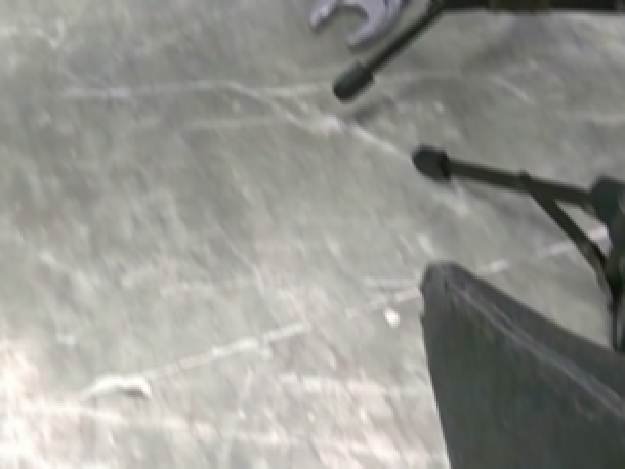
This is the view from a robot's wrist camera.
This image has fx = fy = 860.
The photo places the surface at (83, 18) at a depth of 544 mm.
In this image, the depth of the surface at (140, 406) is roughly 405 mm.
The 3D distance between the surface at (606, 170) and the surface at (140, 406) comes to 257 mm.
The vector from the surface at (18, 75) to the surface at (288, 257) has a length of 225 mm.
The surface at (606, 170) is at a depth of 446 mm.
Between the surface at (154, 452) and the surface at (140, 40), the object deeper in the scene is the surface at (140, 40).
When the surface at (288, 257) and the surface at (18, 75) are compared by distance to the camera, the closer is the surface at (288, 257).
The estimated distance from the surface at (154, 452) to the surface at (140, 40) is 262 mm.
